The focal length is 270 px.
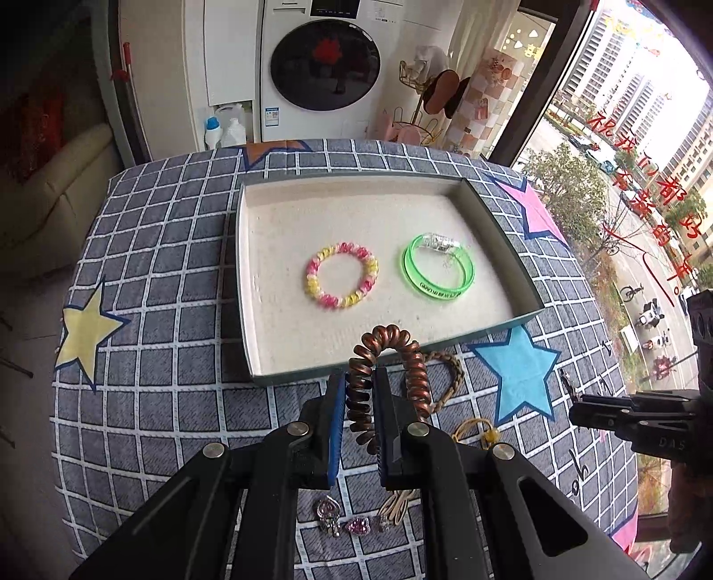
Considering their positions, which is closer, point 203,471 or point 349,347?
point 203,471

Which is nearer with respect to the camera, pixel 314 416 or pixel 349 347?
pixel 314 416

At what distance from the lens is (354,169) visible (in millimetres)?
350

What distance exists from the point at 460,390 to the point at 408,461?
18.0 centimetres

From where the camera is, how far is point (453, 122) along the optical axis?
0.890 metres

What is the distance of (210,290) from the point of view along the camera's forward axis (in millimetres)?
233

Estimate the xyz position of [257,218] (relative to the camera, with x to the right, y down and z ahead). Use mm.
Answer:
(-113, -95, 279)

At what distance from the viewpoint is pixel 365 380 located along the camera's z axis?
118mm

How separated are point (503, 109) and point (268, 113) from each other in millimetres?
1068

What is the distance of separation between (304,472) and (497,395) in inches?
8.92

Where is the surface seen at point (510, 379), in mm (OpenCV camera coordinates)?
(151, 75, 240)

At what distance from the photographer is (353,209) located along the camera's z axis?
306 millimetres

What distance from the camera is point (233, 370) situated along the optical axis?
0.203 meters

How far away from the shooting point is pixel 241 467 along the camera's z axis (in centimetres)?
6.2

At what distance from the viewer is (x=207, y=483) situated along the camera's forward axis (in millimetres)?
49

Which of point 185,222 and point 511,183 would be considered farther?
point 511,183

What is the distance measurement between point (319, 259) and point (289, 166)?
17.3 cm
